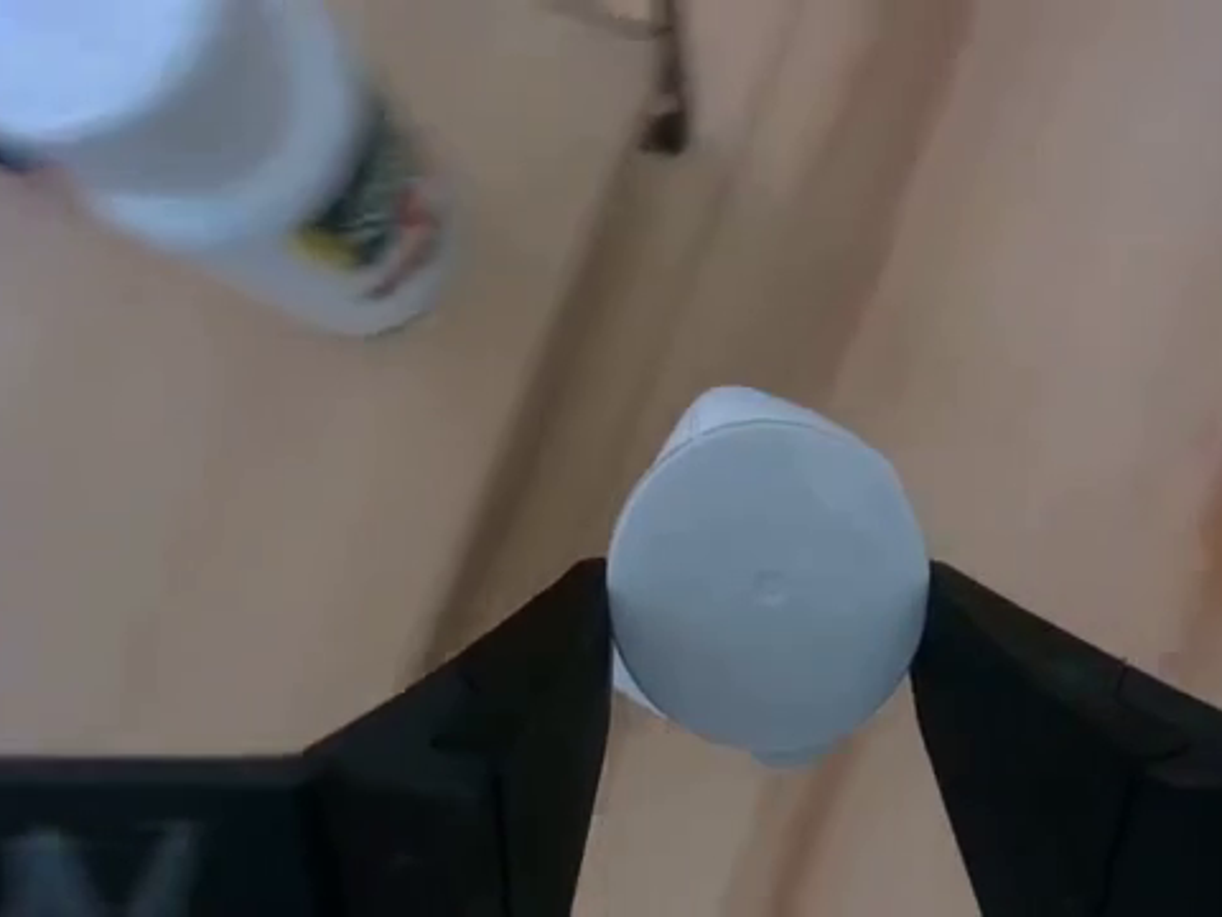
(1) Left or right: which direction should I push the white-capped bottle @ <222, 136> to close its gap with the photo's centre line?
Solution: right
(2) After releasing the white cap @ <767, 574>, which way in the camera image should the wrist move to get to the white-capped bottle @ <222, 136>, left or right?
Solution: left
